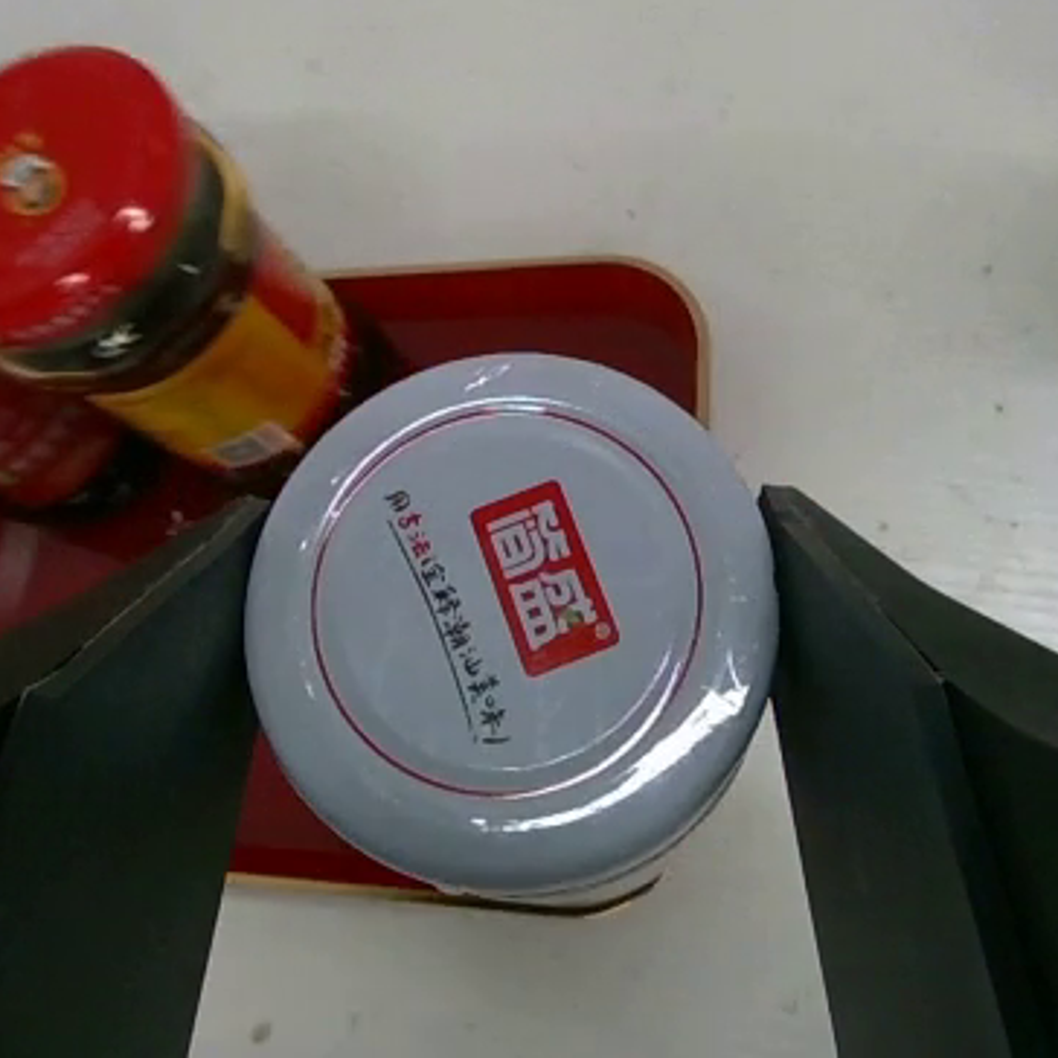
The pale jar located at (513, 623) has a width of 5.9 cm.
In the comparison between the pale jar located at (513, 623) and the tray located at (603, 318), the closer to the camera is the pale jar.
